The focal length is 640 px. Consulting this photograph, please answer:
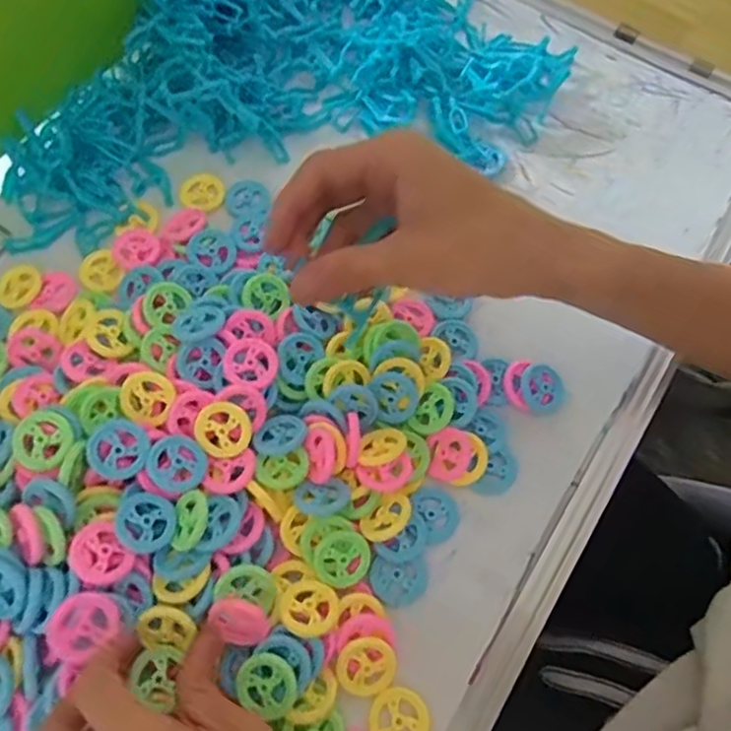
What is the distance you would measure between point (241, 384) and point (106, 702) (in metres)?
0.157

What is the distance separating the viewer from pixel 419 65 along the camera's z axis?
0.450m

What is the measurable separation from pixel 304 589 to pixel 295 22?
0.397 meters

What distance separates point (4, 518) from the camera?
0.312 m

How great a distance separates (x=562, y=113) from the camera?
0.469 m

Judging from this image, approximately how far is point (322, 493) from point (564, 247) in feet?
0.561

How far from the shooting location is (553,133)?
0.459 meters

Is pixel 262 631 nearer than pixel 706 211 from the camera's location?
Yes

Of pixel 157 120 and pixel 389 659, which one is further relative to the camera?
pixel 157 120

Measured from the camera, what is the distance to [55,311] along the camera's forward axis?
388 mm

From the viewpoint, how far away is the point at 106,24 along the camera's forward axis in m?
0.431

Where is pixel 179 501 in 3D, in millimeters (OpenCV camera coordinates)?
(-95, 70, 325)

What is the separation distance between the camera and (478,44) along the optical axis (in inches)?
18.62

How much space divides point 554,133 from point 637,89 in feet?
0.274

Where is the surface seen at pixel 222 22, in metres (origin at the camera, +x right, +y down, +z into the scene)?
(-0.102, -0.243, 0.451)

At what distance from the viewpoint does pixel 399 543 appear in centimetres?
34.0

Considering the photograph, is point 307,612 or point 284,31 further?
point 284,31

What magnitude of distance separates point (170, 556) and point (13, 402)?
0.123m

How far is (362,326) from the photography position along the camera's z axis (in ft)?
1.250

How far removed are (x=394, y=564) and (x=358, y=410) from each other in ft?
0.281

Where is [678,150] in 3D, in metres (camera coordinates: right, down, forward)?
(0.224, -0.154, 0.456)
